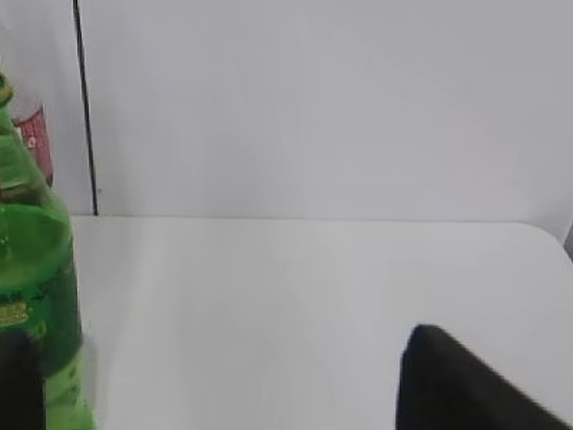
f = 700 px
The camera's distance to pixel [39, 40] comes out to 53 cm.
For pixel [563, 221] versus pixel [487, 26], the deeper object is pixel [563, 221].
Looking through the camera, pixel [215, 164] is about 61 cm away.
Pixel [215, 164] and pixel [563, 221] sit about 33 cm from each other.
Measured in 3D, the distance from pixel [39, 40] to pixel [474, 70] is 34 cm.
Seen from the camera, pixel [474, 70] lies at a depth of 58 cm.
The camera sees pixel [357, 70] at a depth of 57 cm.
distance from pixel [128, 36] to pixel [357, 70] is roughly 18 cm
